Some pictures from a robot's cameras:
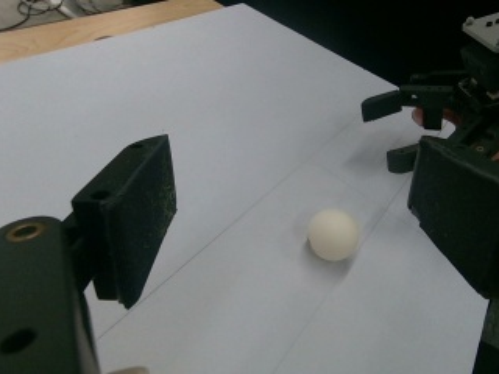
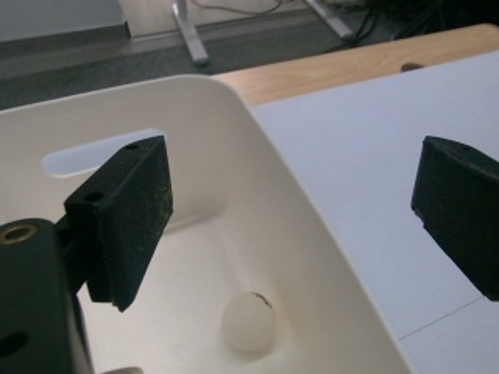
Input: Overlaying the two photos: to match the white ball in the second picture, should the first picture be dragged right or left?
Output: Left
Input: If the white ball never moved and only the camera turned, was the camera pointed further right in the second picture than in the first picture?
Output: Yes
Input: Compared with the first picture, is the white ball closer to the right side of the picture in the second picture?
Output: No
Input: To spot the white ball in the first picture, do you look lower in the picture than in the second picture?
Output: No
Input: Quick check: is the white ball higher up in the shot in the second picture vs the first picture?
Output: No
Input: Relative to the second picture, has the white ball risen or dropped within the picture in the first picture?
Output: Risen
